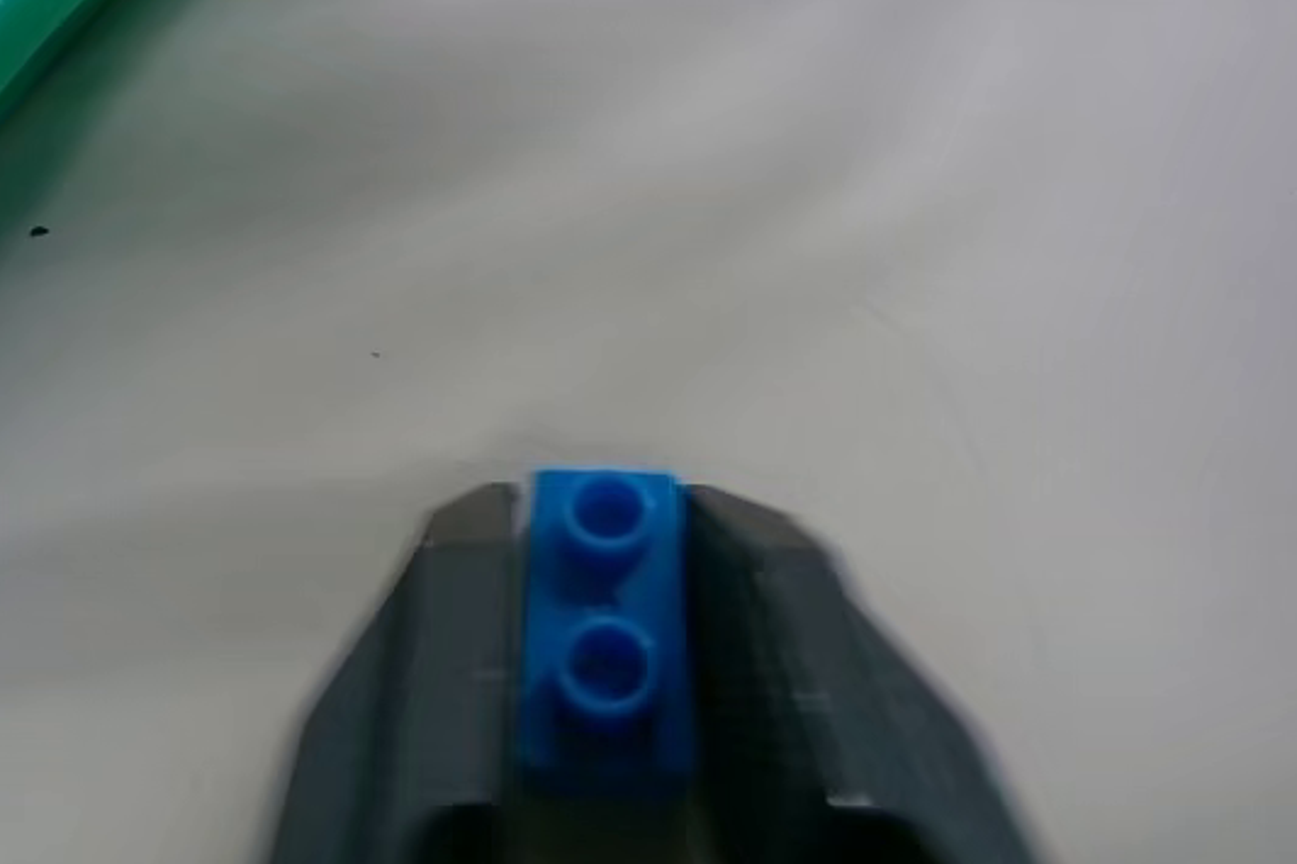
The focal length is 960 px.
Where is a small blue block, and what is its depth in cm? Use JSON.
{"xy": [604, 728], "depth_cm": 8.1}
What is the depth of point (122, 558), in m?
0.113
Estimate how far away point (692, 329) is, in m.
0.128
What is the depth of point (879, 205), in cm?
13.8
